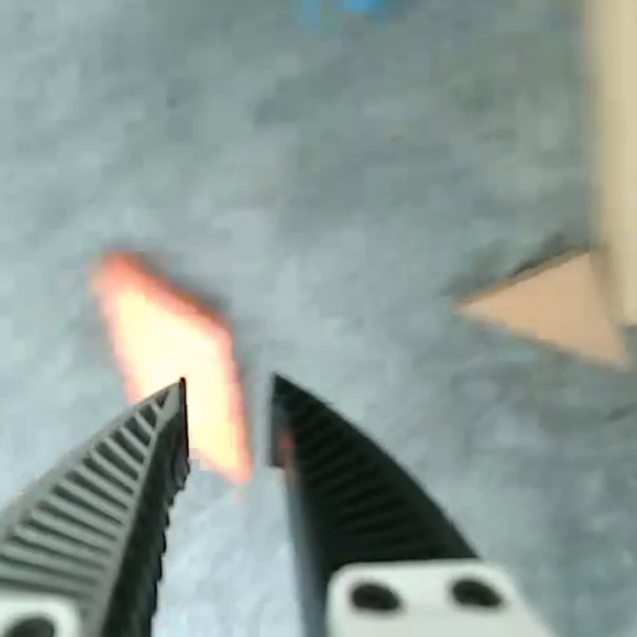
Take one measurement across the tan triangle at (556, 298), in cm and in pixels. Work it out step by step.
True size ≈ 2.3 cm
Endpoints: (542, 341), (572, 255)
Size in pixels = √((572 - 542)² + (341 - 255)²) = 91 px
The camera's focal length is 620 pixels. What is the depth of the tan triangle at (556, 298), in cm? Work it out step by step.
Distance from the camera = focal length · true size / size in pixels = 620 · 2.3 / 91 = 15.7 cm
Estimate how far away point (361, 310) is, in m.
0.154
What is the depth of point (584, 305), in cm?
15.2
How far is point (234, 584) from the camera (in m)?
0.187
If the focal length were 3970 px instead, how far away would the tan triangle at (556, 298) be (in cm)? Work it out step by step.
Distance from the camera = focal length · true size / size in pixels = 3970 · 2.3 / 91 = 100.3 cm
